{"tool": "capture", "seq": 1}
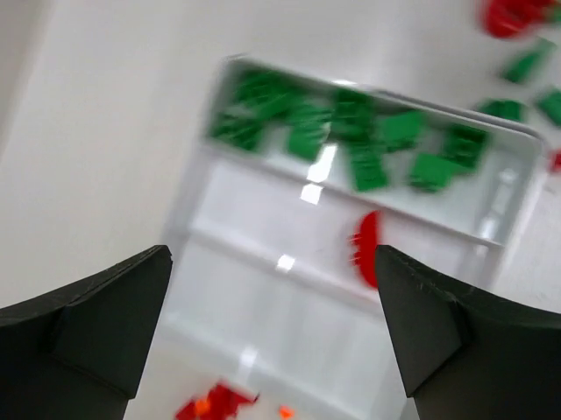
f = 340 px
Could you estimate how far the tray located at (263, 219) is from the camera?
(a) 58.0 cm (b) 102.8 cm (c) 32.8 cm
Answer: (c)
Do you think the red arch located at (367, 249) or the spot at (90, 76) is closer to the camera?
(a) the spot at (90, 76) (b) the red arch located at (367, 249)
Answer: (b)
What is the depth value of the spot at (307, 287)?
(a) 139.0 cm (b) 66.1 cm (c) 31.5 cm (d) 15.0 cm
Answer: (c)
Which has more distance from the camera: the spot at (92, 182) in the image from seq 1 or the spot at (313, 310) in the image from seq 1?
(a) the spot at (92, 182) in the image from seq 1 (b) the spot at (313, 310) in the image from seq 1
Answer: (a)
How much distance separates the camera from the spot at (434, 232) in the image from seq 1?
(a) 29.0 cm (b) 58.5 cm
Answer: (a)
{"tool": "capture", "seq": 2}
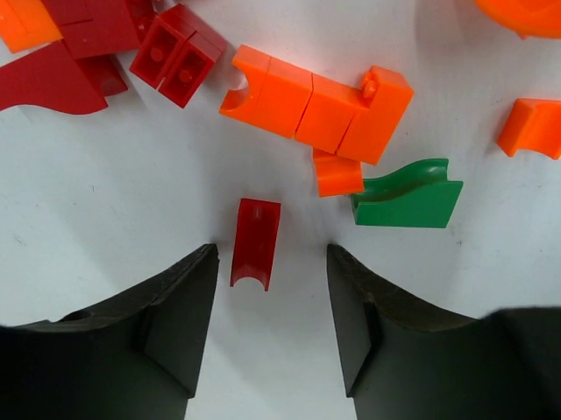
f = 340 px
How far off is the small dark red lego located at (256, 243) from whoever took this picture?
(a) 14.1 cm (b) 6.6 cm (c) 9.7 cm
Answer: (a)
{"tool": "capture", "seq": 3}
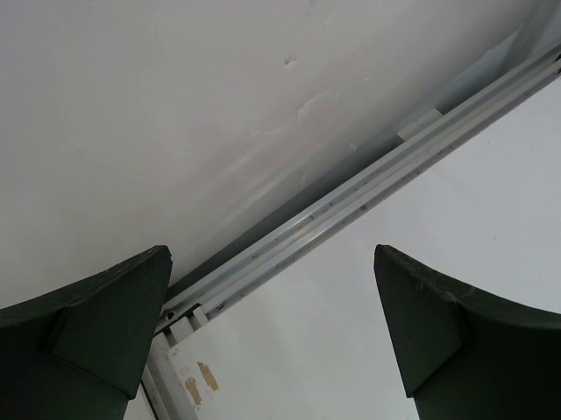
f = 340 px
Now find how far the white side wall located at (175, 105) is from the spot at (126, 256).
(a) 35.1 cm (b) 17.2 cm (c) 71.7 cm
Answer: (b)
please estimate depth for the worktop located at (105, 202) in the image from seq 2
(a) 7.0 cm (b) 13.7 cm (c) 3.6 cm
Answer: (b)
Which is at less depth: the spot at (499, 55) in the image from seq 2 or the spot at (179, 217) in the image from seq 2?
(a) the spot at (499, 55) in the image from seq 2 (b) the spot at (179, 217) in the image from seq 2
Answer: (a)
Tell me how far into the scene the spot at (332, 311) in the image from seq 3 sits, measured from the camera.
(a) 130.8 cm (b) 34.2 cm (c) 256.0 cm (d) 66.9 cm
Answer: (b)
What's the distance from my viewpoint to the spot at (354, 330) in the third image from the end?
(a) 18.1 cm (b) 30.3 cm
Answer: (b)
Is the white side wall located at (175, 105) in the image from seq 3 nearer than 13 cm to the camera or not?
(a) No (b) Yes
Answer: (a)
